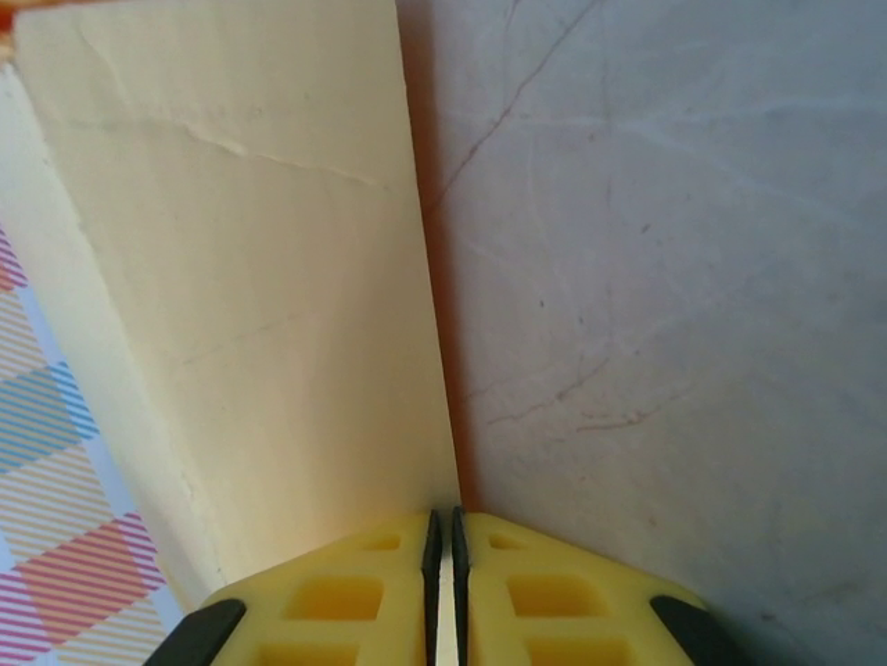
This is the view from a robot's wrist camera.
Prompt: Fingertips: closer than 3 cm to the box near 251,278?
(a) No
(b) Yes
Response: a

